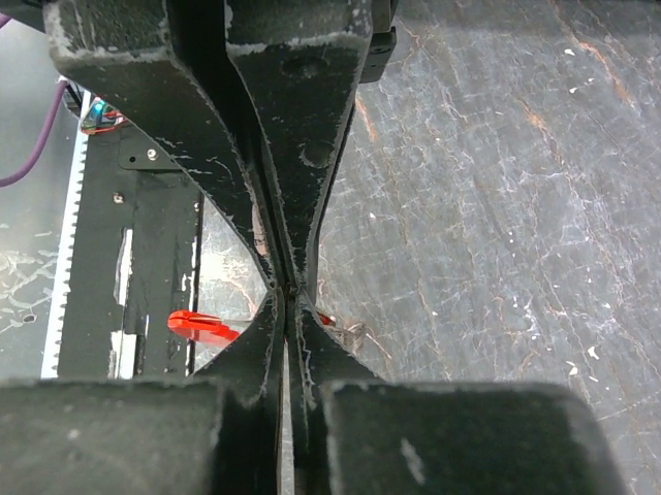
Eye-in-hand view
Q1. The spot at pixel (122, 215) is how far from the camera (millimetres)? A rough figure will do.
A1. ~403 mm

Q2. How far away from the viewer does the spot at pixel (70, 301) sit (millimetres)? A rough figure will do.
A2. ~378 mm

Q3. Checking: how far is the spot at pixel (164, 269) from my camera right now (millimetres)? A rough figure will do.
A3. ~395 mm

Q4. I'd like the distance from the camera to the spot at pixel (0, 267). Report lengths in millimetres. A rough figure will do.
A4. ~381 mm

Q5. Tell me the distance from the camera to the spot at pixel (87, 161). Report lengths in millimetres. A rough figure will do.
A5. ~414 mm

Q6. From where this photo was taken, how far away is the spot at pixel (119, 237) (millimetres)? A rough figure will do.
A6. ~397 mm

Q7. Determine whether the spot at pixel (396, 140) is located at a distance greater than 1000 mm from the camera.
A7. No

